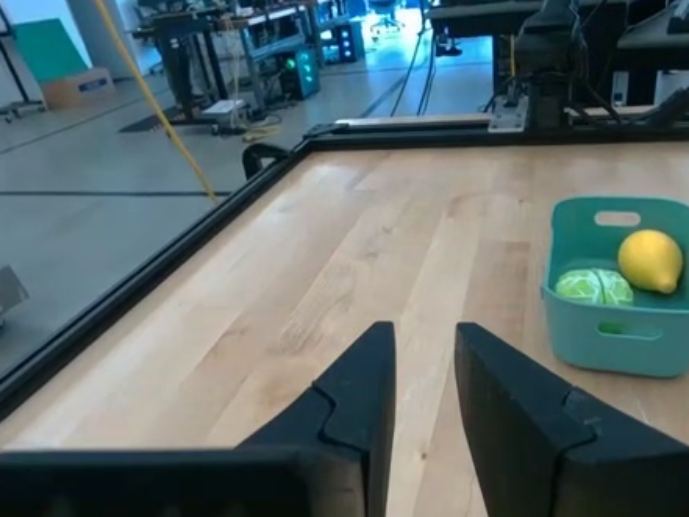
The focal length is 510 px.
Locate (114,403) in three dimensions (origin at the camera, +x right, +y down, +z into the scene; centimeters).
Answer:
(-16.3, 10.4, 37.2)

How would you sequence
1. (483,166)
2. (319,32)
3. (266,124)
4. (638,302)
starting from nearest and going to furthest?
(638,302)
(483,166)
(266,124)
(319,32)

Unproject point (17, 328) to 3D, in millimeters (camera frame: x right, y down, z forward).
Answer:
(-1299, 282, 2104)

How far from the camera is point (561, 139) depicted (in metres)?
0.682

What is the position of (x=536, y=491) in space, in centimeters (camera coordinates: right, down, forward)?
(2.5, 3.0, 6.4)

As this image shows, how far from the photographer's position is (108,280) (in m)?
2.356

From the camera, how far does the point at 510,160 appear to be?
668 millimetres

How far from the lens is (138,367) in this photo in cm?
40.4

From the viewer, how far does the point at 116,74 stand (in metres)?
6.187

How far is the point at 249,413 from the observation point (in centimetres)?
34.1

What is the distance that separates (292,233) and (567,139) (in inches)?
15.94

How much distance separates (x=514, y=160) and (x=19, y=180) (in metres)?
4.361

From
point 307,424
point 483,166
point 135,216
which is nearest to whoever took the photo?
point 307,424

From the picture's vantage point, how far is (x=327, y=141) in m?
0.821

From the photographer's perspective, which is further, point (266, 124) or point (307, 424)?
point (266, 124)

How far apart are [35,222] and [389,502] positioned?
347.4cm

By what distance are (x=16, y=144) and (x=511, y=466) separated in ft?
19.572

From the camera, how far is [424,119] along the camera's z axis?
0.837 meters

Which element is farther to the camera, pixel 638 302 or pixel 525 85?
pixel 525 85

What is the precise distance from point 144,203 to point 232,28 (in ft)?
5.869

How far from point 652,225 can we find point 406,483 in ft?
0.919

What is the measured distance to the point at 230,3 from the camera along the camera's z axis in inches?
165.08

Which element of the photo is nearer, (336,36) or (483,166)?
(483,166)
